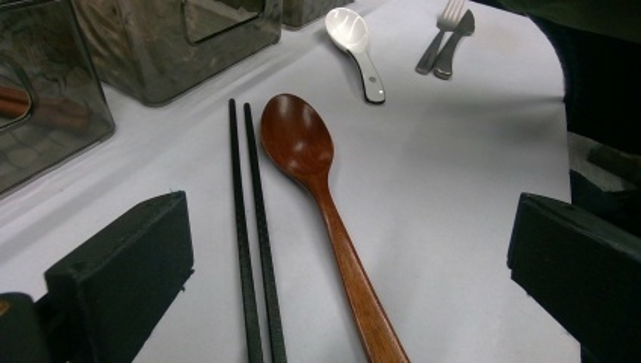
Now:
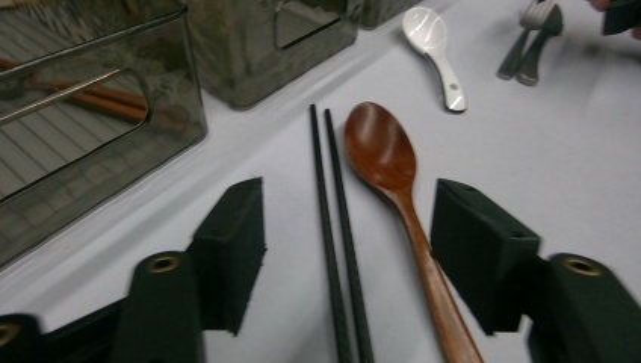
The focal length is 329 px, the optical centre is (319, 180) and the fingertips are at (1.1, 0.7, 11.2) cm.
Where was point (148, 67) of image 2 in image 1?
[26, 53]
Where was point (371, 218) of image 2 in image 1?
[288, 205]
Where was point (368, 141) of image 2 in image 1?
[284, 130]
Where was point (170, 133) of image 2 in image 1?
[66, 130]
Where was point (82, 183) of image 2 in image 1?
out of view
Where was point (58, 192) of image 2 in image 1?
out of view
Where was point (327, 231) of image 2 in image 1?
[240, 221]
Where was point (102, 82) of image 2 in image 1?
out of view
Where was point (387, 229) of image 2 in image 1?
[304, 214]
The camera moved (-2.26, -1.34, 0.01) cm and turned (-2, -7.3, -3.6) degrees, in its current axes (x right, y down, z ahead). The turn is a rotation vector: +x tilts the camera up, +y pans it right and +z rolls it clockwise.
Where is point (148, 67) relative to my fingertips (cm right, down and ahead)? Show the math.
Same point in image 1: (26, 53)
Lens distortion: small
Corrected for the turn = (26, 53) rotated by (2, 7.3, 3.6) degrees = (98, 37)
Parallax in x = 98 - 148 = -50 px
Pixels from centre = 98 - 319 = -221 px
Depth = (focal length · move right - pixels from centre · move ahead) / parallax = (329 · (-2.26) - (-221) · 0.01) / (-50) = (-743.54 - (-2.21)) / (-50) = -741.33 / (-50) = 14.8 cm
Right of the camera = (x - centre x) · depth / focal length = (148 - 319) · 14.8 / 329 = -7.7 cm
Down from the camera = (y - centre y) · depth / focal length = (67 - 180) · 14.8 / 329 = -5.1 cm
Offset = (right, down, depth) - fingertips = (-7.7, -5.1, 14.8) - (1.1, 0.7, 11.2) = (-8.8, -5.8, 3.6) cm
Would the fingertips close on that exact spot? no
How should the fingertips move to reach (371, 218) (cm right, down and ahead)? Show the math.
Same point in image 1: (288, 205)
Lens distortion: small
Corrected for the turn = (288, 205) rotated by (2, 7.3, 3.6) degrees = (329, 193)
Parallax in x = 329 - 371 = -42 px
Pixels from centre = 329 - 319 = 10 px
Depth = (focal length · move right - pixels from centre · move ahead) / parallax = (329 · (-2.26) - 10 · 0.01) / (-42) = (-743.54 - 0.1) / (-42) = -743.64 / (-42) = 17.7 cm
Right of the camera = (x - centre x) · depth / focal length = (371 - 319) · 17.7 / 329 = 2.8 cm
Down from the camera = (y - centre y) · depth / focal length = (218 - 180) · 17.7 / 329 = 2.0 cm
Offset = (right, down, depth) - fingertips = (2.8, 2.0, 17.7) - (1.1, 0.7, 11.2) = (1.7, 1.3, 6.5) cm
Would the fingertips close on that exact spot? no
